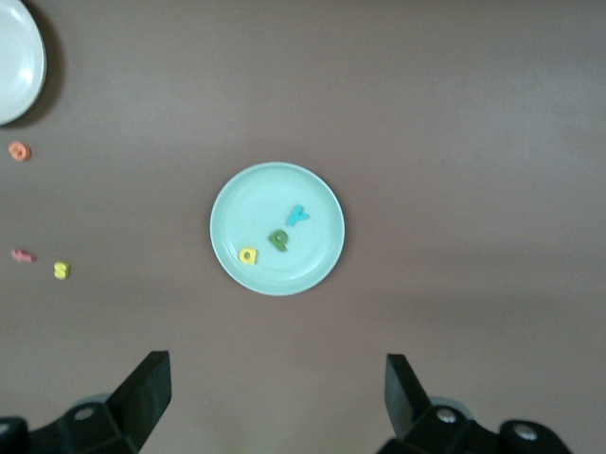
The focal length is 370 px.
> What is the direct line distance between the point at (101, 348) and the green plate at (237, 203)? If it isn't there, say 'null'.
0.350 meters
> Camera-to-point at (432, 354) range?
0.587 meters
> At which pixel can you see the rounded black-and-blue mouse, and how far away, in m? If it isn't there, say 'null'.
null
> Tell me the distance from the camera to the point at (222, 278).
0.584 meters
